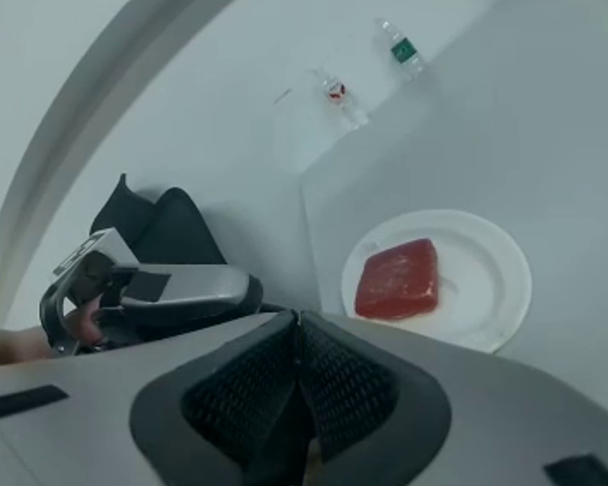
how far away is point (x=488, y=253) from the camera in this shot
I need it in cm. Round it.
about 16 cm

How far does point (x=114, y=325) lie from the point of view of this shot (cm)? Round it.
about 14 cm

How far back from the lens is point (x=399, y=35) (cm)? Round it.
about 61 cm

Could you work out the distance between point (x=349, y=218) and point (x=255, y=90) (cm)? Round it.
about 58 cm

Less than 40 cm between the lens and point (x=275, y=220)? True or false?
false

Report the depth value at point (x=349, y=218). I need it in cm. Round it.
about 37 cm

